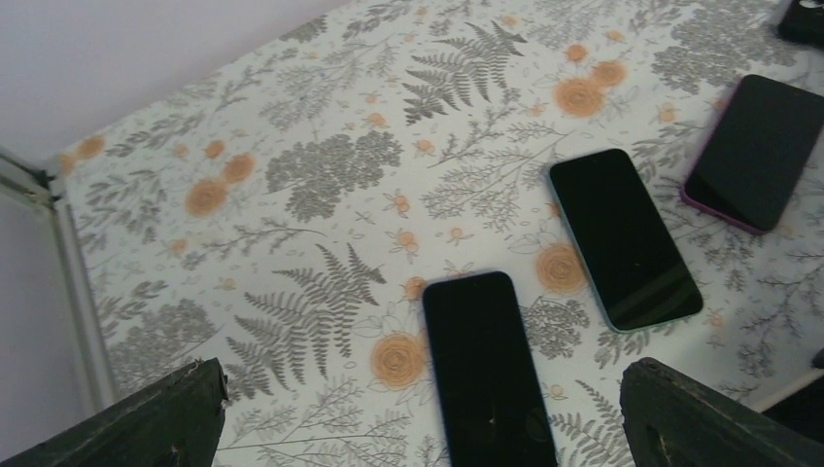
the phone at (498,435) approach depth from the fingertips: 12.8 cm
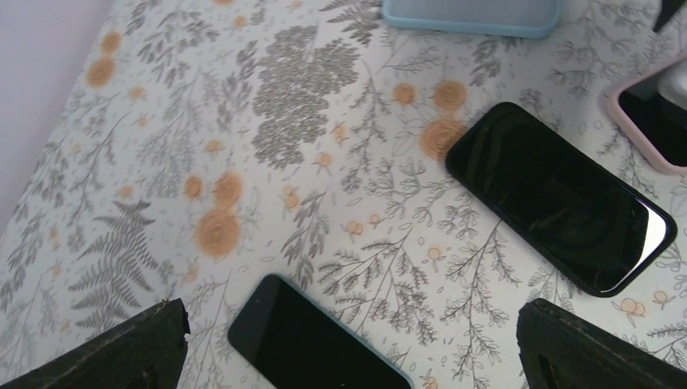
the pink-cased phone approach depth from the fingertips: 16.4 cm
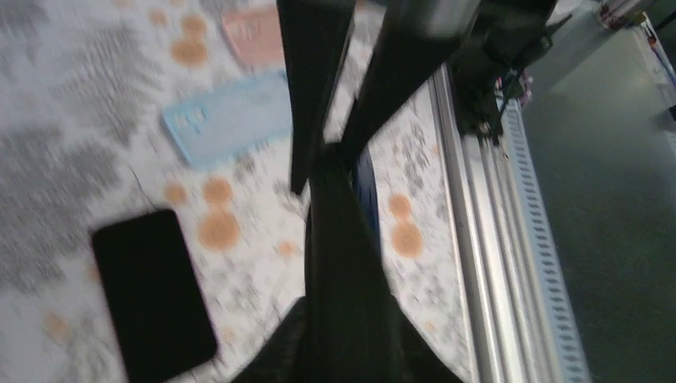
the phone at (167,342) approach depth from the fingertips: 13.0 cm
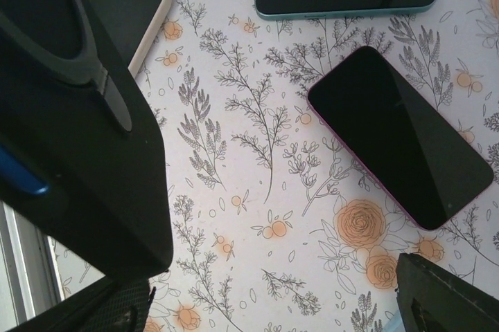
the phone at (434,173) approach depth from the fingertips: 13.4 cm
